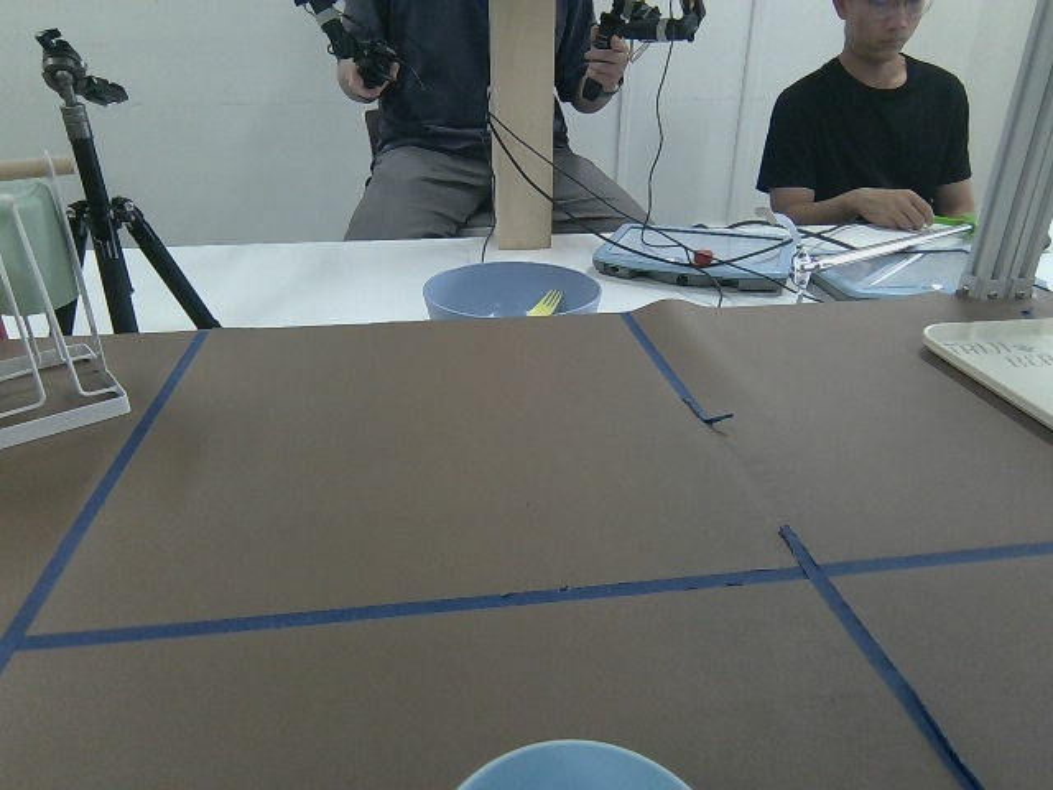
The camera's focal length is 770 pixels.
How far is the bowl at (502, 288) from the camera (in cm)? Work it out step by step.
Physical span ≈ 19.7 cm
Edges: (423, 292), (599, 286)
Span in pixels = √((599 − 423)² + (292 − 286)²) = 176 px
Distance from the camera = focal length × physical span ÷ span in pixels = 770 × 19.7 ÷ 176 = 86.2 cm
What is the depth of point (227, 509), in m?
0.458
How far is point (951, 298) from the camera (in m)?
0.800
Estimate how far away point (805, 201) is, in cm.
173.3
